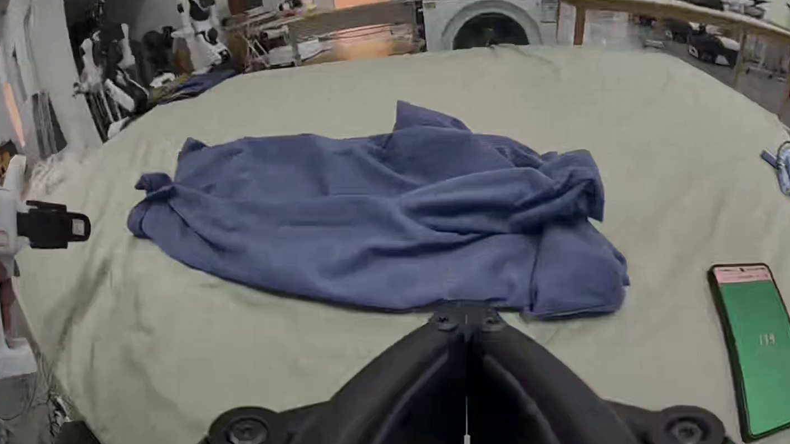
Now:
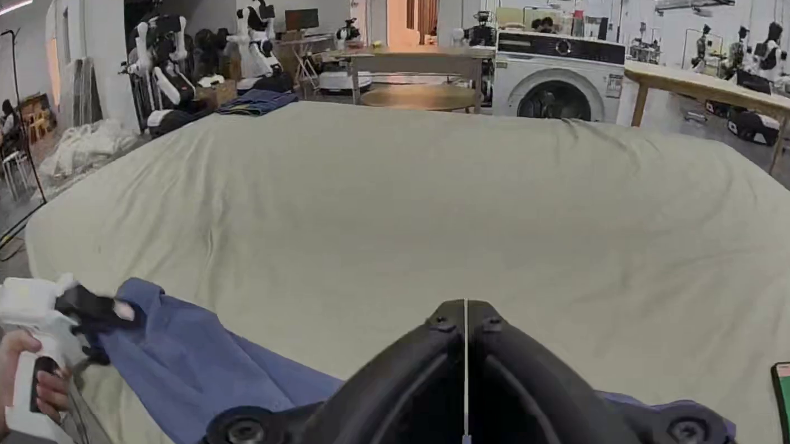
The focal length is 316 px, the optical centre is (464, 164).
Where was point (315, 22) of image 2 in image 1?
[259, 1]
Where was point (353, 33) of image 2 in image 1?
[296, 4]
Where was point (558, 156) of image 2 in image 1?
[472, 77]
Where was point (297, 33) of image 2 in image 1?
[242, 15]
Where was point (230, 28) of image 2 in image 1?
[174, 24]
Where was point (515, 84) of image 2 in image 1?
[447, 21]
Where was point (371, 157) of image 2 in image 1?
[287, 108]
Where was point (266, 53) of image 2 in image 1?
[213, 41]
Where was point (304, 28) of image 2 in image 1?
[248, 9]
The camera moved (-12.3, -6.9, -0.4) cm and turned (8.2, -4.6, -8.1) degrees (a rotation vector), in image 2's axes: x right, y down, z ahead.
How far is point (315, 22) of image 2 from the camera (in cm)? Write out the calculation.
Match in image 1: (259, 1)
Lens distortion: too large to triangulate
Estimated depth ≈ 505.4 cm
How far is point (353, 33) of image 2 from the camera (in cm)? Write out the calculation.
Match in image 1: (296, 4)
Lens distortion: too large to triangulate
Estimated depth ≈ 365.2 cm
